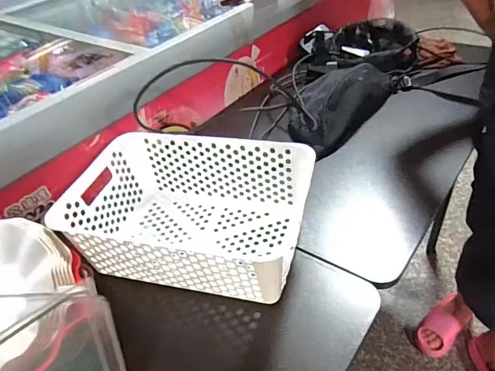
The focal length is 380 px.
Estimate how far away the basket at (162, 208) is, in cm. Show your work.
Edge pixels: (52, 204), (295, 249)
True span ~ 35.1 cm
Span in pixels = sqrt((295 - 52)**2 + (249 - 204)**2) = 247 px
Depth = focal length * true span / span in pixels = 380 * 35.1 / 247 = 54.0 cm
